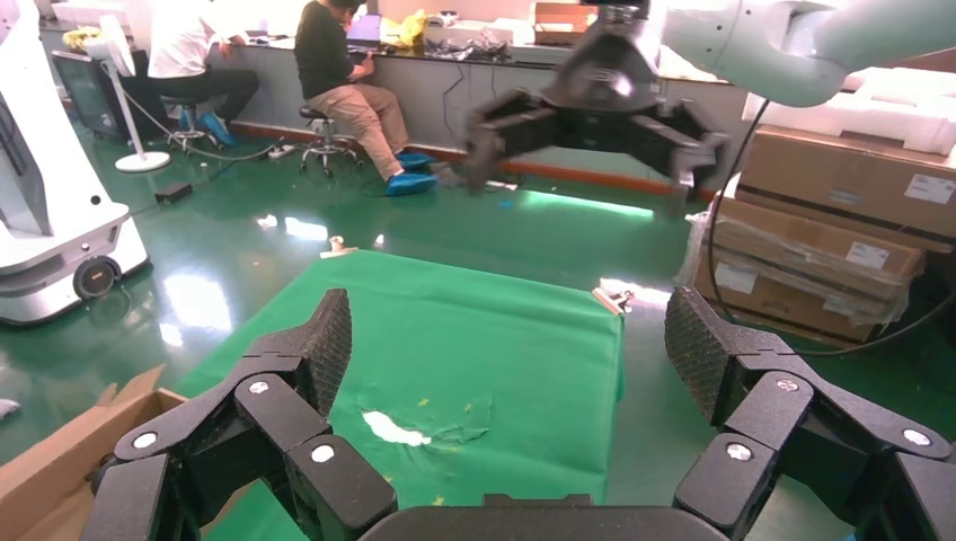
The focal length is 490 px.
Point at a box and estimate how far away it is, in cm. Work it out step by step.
Position in the image: (874, 188)
Opposite edges: (843, 228), (863, 141)
Size in pixels = sqrt((863 - 843)^2 + (228 - 141)^2) = 89 px
Actual size: about 29.4 cm
Depth = focal length * actual size / size in pixels = 490 * 29.4 / 89 = 161.9 cm
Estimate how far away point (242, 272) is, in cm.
235.3
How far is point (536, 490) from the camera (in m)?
0.55
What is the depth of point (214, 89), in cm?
364.0
